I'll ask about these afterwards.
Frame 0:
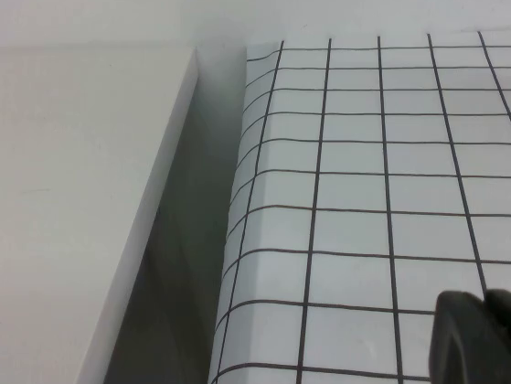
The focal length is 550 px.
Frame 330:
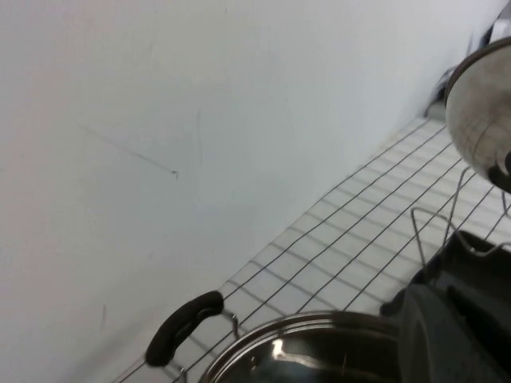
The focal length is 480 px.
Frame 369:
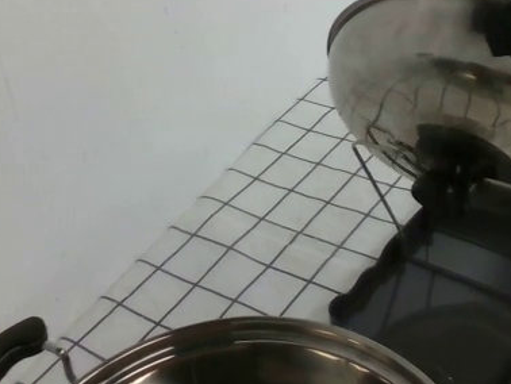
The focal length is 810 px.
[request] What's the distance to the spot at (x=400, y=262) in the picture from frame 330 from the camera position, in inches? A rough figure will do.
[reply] 27in
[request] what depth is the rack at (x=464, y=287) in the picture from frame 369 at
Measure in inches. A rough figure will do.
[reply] 26in
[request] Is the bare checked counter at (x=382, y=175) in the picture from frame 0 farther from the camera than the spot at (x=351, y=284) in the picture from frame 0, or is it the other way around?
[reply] the bare checked counter at (x=382, y=175) in the picture from frame 0
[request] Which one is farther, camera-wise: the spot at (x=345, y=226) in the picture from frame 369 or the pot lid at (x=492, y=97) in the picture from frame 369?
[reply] the spot at (x=345, y=226) in the picture from frame 369
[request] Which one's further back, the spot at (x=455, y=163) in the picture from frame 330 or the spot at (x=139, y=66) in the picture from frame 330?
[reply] the spot at (x=455, y=163) in the picture from frame 330
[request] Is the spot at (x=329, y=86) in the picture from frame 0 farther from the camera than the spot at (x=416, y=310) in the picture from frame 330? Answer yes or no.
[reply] yes
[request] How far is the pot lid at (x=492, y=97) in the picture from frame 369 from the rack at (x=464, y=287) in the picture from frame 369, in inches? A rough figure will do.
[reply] 9in
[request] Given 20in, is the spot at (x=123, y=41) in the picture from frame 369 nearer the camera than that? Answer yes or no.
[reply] no
